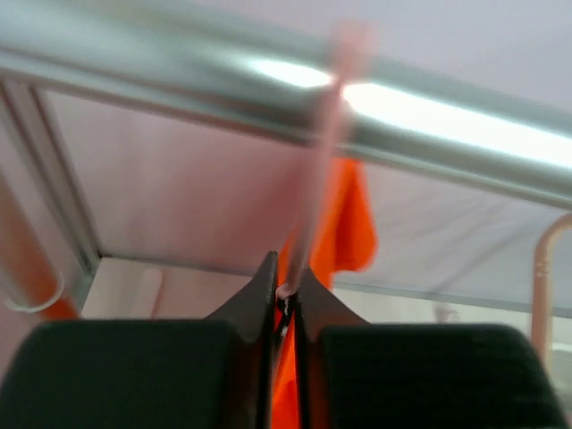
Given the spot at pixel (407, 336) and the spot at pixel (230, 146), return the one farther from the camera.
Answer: The spot at pixel (230, 146).
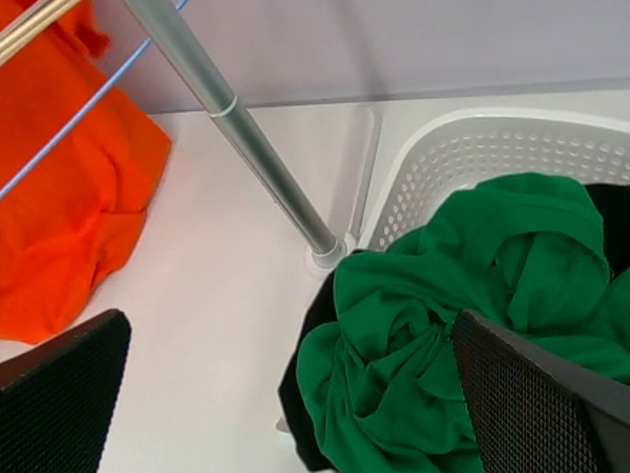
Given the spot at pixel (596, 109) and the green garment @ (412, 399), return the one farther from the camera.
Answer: The spot at pixel (596, 109).
